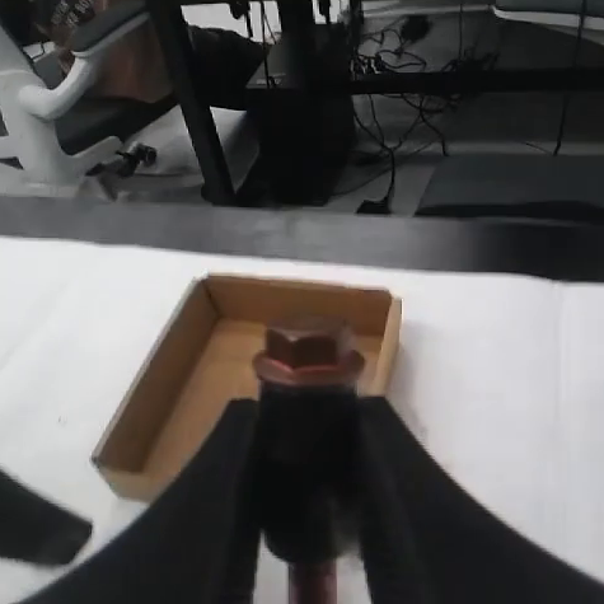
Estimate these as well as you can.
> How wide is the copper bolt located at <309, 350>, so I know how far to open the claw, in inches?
roughly 0.6 in
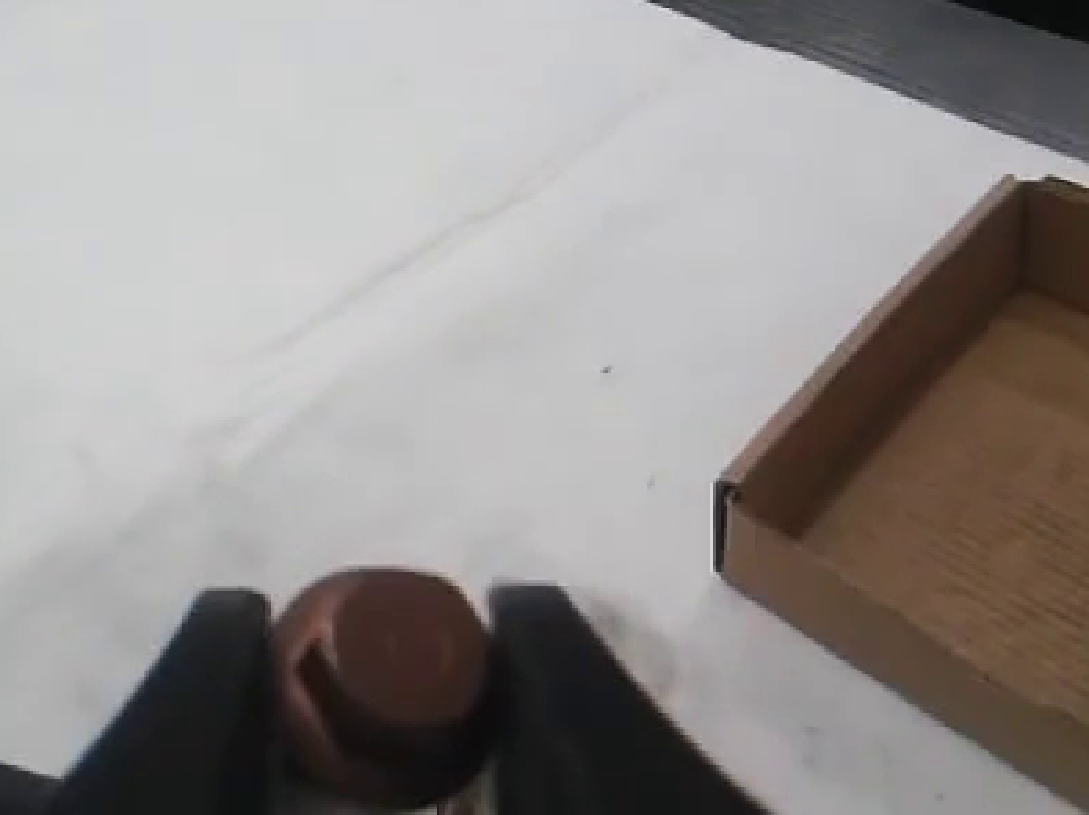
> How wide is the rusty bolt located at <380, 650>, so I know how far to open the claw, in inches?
roughly 0.6 in
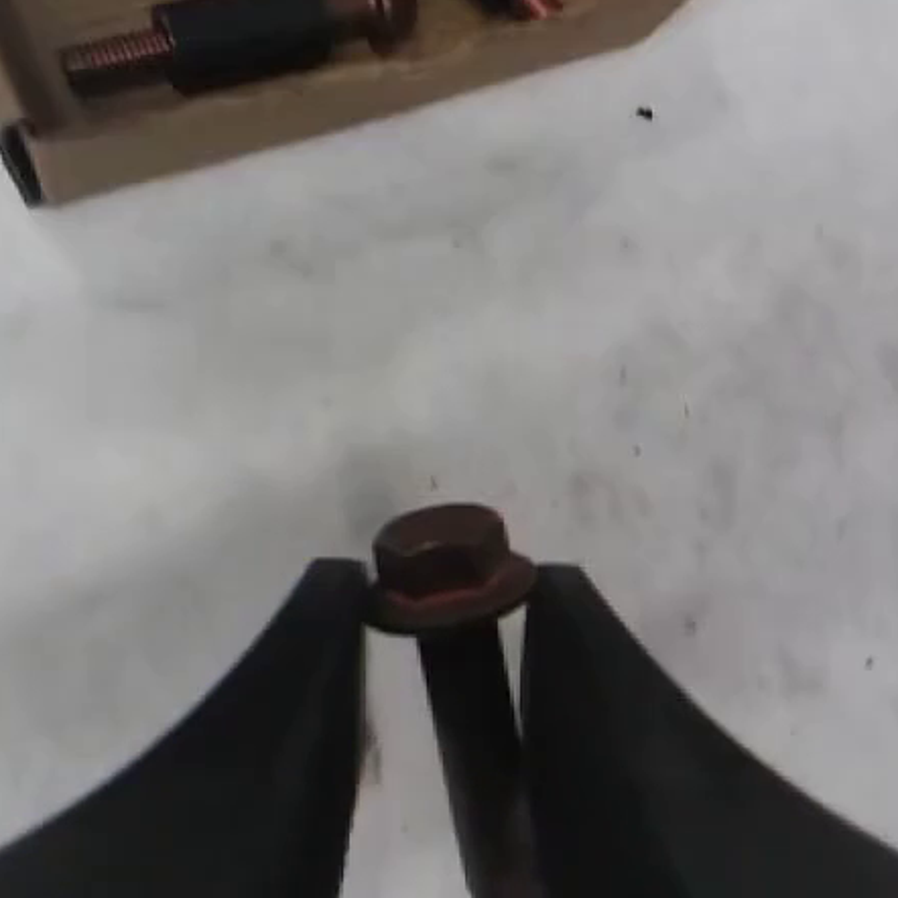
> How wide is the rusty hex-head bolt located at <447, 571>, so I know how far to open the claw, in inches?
roughly 0.6 in
